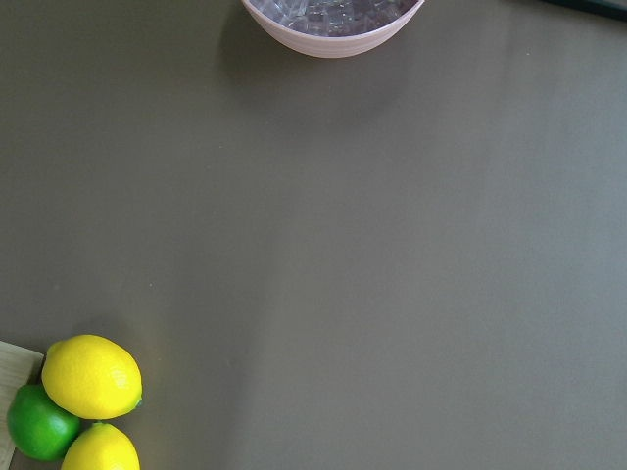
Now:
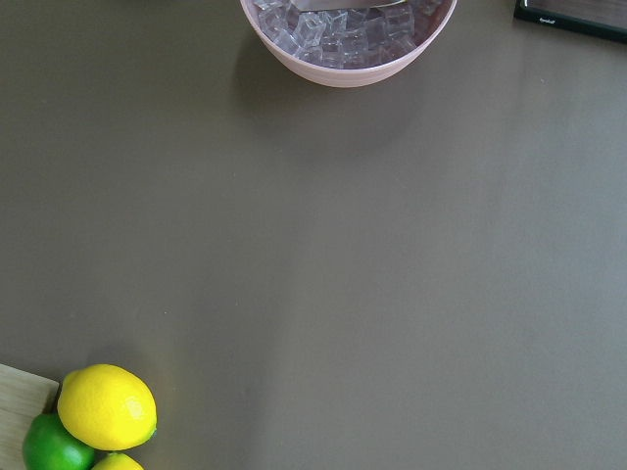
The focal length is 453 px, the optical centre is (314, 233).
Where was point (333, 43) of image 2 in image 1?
[319, 12]
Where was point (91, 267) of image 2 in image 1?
[74, 239]
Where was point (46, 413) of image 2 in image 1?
[31, 384]
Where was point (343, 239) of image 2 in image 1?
[328, 211]
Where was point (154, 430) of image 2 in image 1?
[139, 399]
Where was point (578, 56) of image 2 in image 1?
[564, 29]
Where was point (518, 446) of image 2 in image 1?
[499, 414]
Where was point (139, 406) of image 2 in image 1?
[124, 376]
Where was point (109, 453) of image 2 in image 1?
[94, 423]
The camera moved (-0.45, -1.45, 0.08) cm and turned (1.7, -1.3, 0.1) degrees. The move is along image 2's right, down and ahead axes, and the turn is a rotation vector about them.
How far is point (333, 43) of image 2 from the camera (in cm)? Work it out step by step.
In image 1: (319, 12)
Lens distortion: small
Without the rotation = (319, 12) rotated by (-1.7, 1.3, -0.1) degrees = (329, 28)
Parallax in y = 28 − 43 = -15 px
Pixels from centre = 28 − 233 = -205 px
Depth = (focal length × move down − pixels from centre × move ahead) ÷ parallax = (453 × (-1.45) − (-205) × 0.08) ÷ (-15) = (-656.85 − (-16.4)) ÷ (-15) = -640.45 ÷ (-15) = 42.7 cm
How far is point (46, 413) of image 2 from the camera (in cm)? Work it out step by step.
In image 1: (31, 384)
Lens distortion: small
Without the rotation = (31, 384) rotated by (-1.7, 1.3, -0.1) degrees = (43, 397)
Parallax in y = 397 − 413 = -16 px
Pixels from centre = 397 − 233 = 164 px
Depth = (focal length × move down − pixels from centre × move ahead) ÷ parallax = (453 × (-1.45) − 164 × 0.08) ÷ (-16) = (-656.85 − 13.12) ÷ (-16) = -669.97 ÷ (-16) = 41.9 cm
